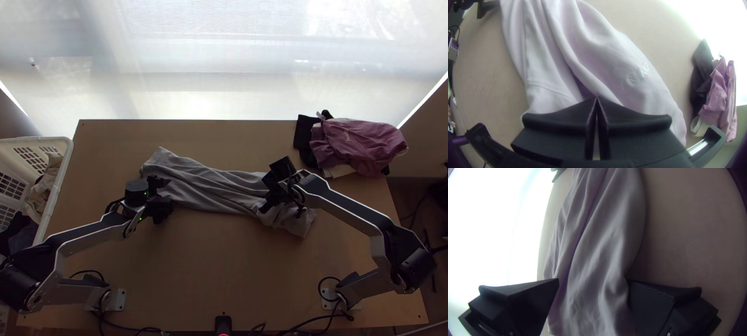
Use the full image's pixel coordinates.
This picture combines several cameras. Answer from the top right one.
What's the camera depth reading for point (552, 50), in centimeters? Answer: Approximately 12.4cm.
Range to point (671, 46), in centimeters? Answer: Approximately 18.3cm.
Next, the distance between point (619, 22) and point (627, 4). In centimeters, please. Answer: Approximately 5.9cm.
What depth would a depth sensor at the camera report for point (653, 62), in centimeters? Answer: Approximately 16.7cm.
